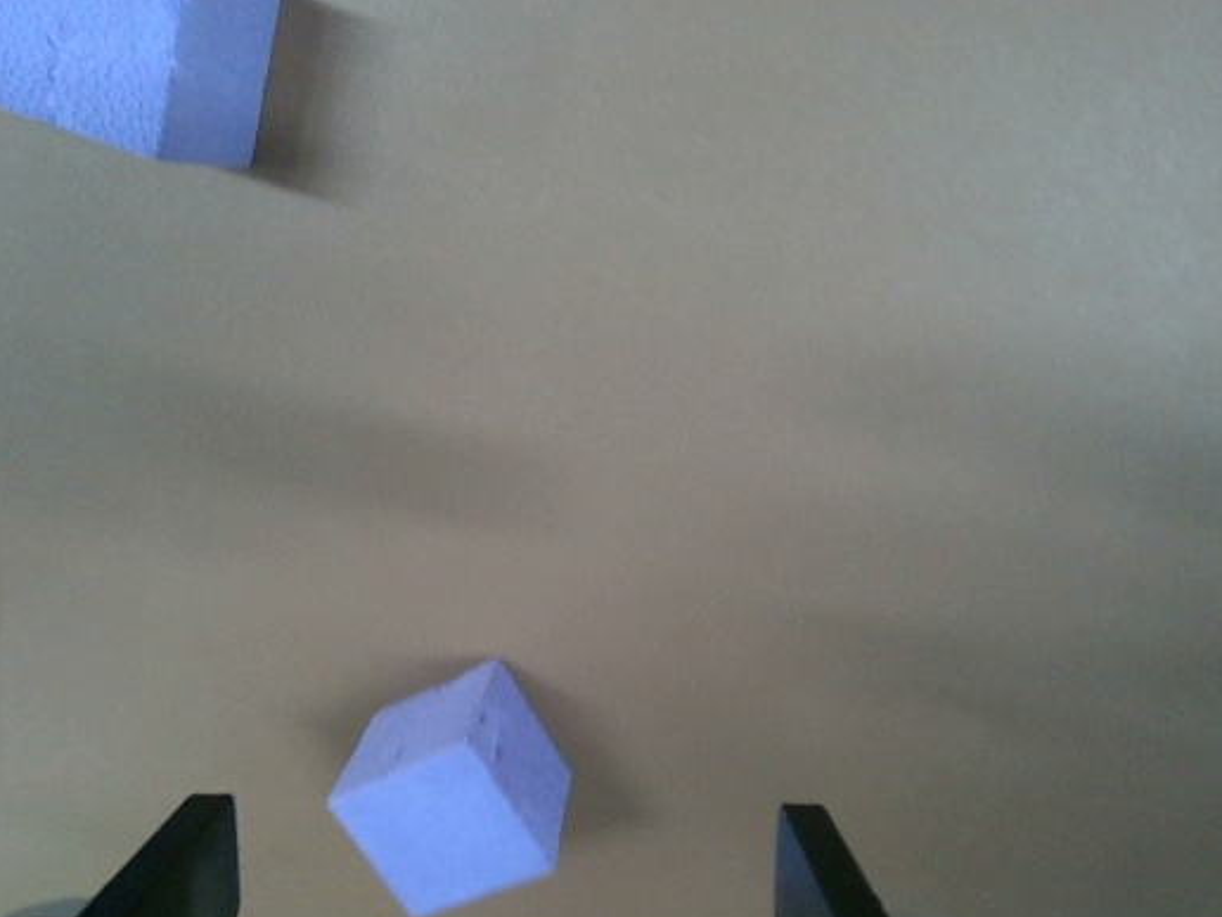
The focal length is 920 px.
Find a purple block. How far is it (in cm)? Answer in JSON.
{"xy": [453, 787], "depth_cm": 31.6}
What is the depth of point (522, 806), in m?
0.32
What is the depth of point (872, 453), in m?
0.32
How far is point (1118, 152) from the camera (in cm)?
28.3
